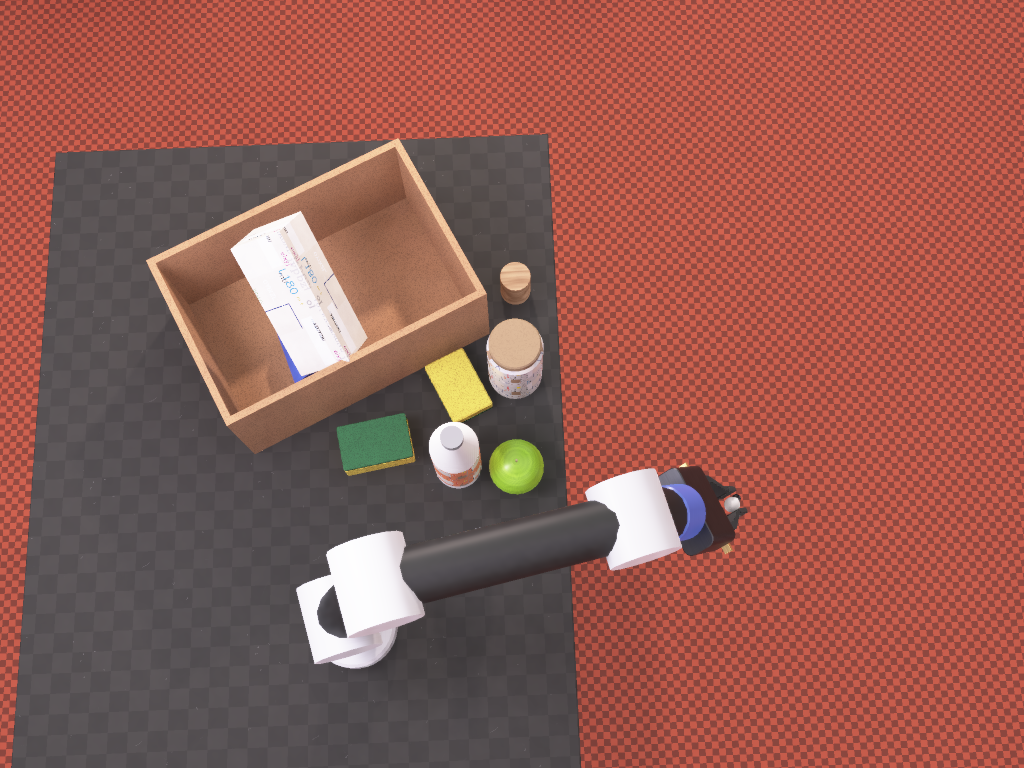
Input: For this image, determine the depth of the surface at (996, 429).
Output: roughly 2.58 m
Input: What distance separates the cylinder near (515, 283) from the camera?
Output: roughly 1.69 m
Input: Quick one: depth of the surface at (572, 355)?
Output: roughly 2.63 m
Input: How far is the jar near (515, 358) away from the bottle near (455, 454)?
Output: roughly 0.15 m
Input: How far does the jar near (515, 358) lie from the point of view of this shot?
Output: roughly 1.57 m
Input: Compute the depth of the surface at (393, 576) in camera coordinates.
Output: roughly 1.25 m
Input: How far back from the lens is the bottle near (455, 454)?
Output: roughly 1.53 m
